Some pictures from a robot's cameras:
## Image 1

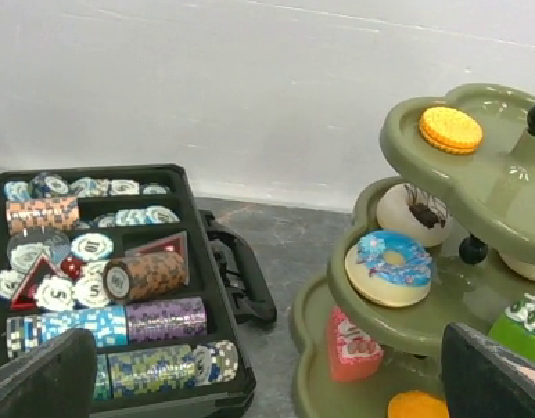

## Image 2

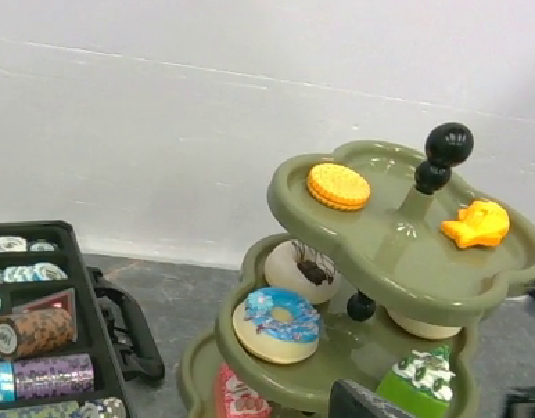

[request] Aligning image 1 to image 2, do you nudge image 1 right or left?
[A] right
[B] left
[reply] B
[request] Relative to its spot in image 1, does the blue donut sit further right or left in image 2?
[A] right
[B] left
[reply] B
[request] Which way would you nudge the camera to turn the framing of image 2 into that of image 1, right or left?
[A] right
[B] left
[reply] B
